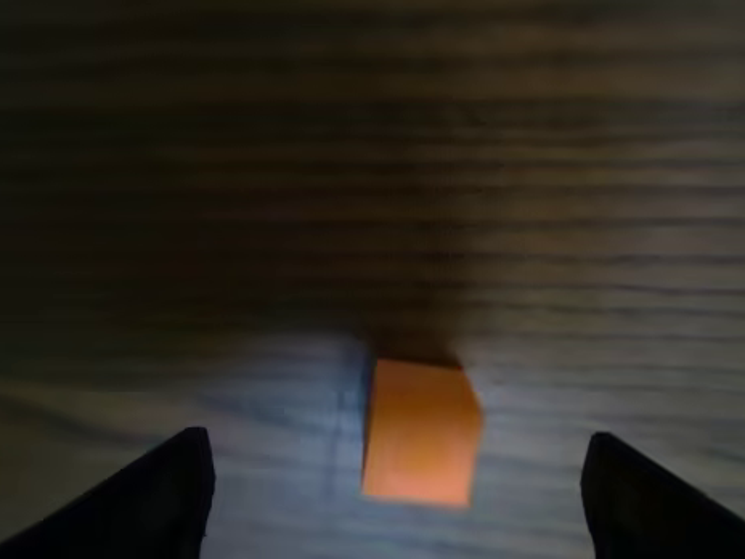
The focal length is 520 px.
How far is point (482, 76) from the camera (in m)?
0.136
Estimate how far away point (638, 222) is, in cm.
14.7
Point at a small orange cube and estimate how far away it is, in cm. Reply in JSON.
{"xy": [423, 408], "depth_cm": 12.5}
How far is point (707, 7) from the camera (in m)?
0.136
